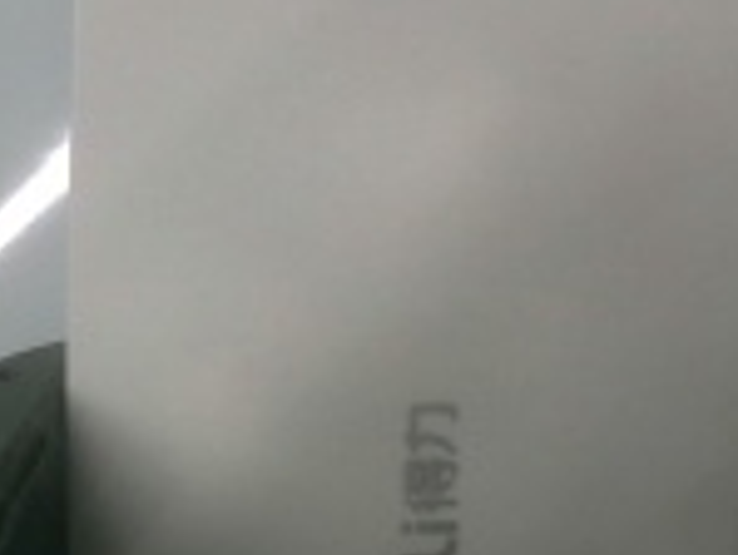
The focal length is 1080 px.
How far away does the surface at (562, 126) sit from the point where this was shot in m? Number only.
0.094
i need the depth for the surface at (735, 448)
(in m) Number only.
0.093
Estimate how far from the lens the close eraser at pixel (428, 369) is. (in m) Number only.
0.090
Not the pixel distance, the real one: how far is the surface at (349, 86) from the surface at (32, 483) in m? Number only.
0.042
Where along the depth axis is the surface at (121, 175), counting from the camera in m? Number only.
0.091
